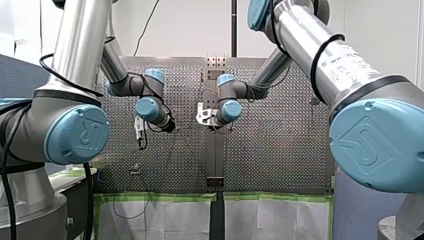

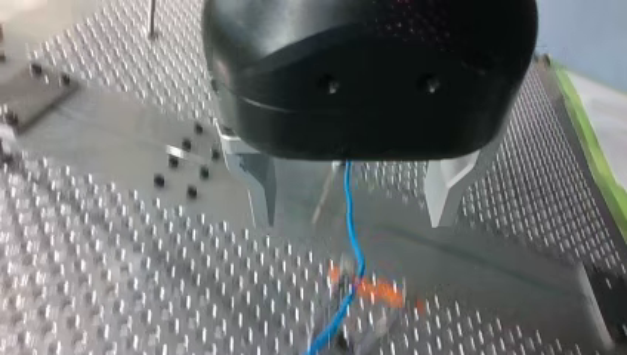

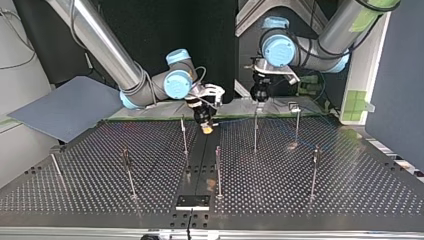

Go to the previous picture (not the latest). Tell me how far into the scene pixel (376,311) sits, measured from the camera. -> about 38cm
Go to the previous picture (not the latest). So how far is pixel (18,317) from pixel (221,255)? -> about 14cm
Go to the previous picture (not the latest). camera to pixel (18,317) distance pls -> about 29cm
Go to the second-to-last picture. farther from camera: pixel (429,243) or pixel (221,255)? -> pixel (429,243)
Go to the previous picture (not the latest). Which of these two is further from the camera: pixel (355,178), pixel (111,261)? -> pixel (355,178)
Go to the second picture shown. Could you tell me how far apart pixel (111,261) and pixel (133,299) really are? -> about 4cm
